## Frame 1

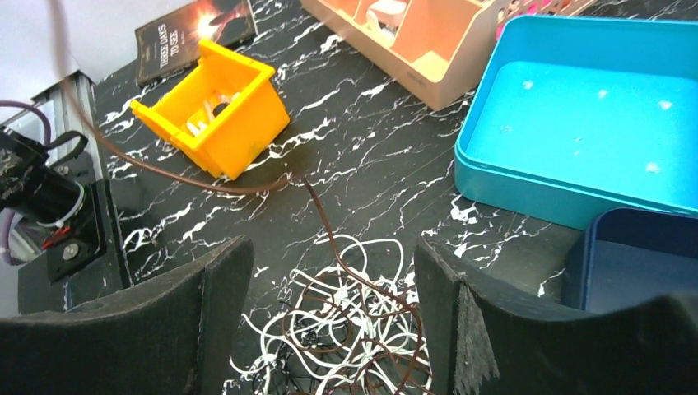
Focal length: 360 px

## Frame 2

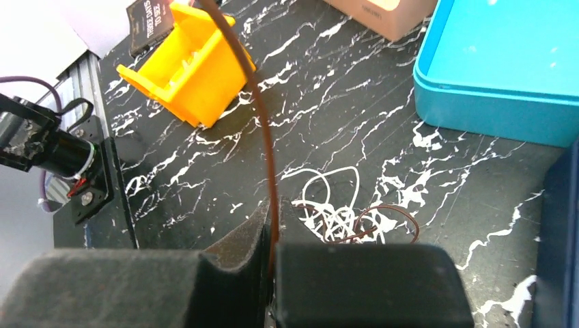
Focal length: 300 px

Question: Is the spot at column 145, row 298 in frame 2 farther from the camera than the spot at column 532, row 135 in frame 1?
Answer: No

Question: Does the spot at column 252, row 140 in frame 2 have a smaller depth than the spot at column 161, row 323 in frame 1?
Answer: No

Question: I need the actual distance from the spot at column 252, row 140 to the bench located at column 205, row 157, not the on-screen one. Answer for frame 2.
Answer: 6.8 cm

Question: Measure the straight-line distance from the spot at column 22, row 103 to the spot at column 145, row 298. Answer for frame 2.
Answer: 46.3 cm

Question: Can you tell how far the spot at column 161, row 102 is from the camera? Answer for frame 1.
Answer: 45.6 cm

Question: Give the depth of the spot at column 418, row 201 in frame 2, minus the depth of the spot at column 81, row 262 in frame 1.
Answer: -16.1 cm

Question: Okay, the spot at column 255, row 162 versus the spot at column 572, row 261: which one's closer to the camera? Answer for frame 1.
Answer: The spot at column 572, row 261

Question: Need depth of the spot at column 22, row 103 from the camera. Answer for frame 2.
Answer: 35.8 cm

